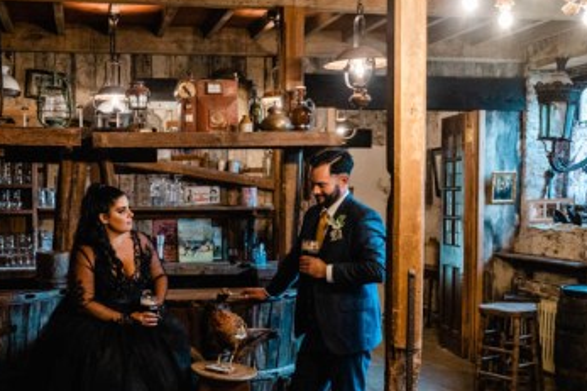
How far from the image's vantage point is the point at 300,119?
5.16 meters

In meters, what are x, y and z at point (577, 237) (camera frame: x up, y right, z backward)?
(-0.39, 2.57, -7.09)

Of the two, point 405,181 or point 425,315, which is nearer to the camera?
point 405,181

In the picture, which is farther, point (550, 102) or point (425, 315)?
point (425, 315)

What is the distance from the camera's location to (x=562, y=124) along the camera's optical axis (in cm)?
598

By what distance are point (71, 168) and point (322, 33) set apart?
388 centimetres

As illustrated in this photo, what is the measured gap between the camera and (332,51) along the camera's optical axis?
837 cm

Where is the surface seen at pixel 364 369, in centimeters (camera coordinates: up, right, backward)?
(-94, 38, -407)

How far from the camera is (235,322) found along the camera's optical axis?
4173 millimetres

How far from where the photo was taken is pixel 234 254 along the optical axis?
8239mm

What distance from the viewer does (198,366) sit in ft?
12.4

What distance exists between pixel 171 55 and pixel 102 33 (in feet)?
2.63

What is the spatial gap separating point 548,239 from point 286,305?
12.1 feet

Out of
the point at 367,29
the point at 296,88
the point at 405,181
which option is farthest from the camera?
the point at 367,29

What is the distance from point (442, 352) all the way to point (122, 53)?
4.70 m

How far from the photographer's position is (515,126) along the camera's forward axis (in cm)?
813

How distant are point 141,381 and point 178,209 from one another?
4412 mm

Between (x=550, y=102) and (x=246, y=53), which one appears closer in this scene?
(x=550, y=102)

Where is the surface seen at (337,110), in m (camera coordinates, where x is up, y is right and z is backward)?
(0.94, 0.49, -8.66)

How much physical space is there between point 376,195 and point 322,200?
5.50 m

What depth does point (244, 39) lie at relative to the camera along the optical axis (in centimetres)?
822

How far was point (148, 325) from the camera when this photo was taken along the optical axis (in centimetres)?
387

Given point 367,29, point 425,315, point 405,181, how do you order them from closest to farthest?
point 405,181, point 367,29, point 425,315
